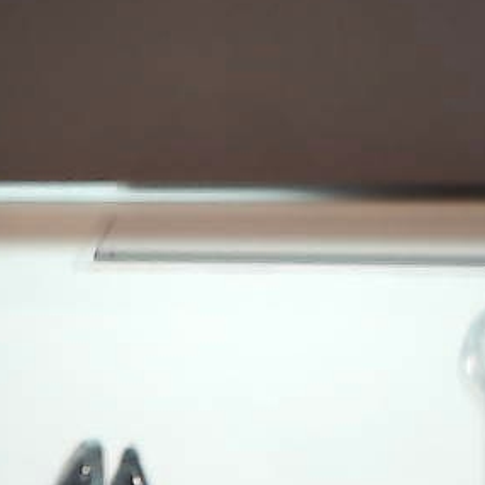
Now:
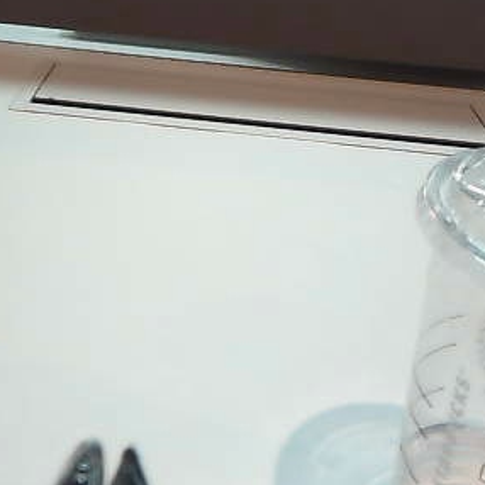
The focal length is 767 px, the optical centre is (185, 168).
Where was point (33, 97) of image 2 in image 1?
[95, 254]
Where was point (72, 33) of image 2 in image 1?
[128, 187]
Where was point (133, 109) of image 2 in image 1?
[192, 258]
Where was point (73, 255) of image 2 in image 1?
[144, 415]
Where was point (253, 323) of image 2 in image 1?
[328, 474]
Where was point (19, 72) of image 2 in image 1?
[81, 230]
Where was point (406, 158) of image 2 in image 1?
[467, 283]
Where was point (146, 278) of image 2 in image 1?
[217, 435]
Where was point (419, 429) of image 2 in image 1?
out of view
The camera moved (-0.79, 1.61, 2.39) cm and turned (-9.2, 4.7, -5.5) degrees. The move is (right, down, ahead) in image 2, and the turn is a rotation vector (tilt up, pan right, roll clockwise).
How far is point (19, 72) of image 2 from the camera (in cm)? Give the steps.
In image 1: (81, 230)
Lens distortion: small
With the camera's turn undone = (81, 230) rotated by (9.2, -4.7, 5.5) degrees = (16, 93)
Parallax in y = 93 − 72 = 21 px
Pixels from centre = 93 − 168 = -75 px
Depth = (focal length × move down − pixels from centre × move ahead) ÷ parallax = (767 × 1.61 − (-75) × 2.39) ÷ 21 = (1234.87 − (-179.25)) ÷ 21 = 1414.12 ÷ 21 = 67.3 cm
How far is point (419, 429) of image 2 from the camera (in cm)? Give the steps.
In image 1: out of view, so can't triangulate
Estimated depth ≈ 23.7 cm
